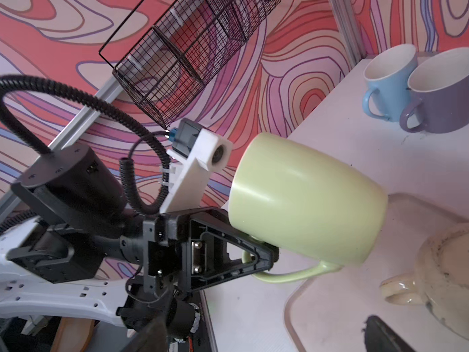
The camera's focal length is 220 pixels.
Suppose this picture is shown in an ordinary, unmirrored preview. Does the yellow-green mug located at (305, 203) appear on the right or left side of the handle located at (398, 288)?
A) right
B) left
B)

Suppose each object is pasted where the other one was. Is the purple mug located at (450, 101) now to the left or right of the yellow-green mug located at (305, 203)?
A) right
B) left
B)

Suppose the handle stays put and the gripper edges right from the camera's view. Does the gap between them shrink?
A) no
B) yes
B)

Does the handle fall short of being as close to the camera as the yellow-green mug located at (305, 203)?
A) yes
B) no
A)

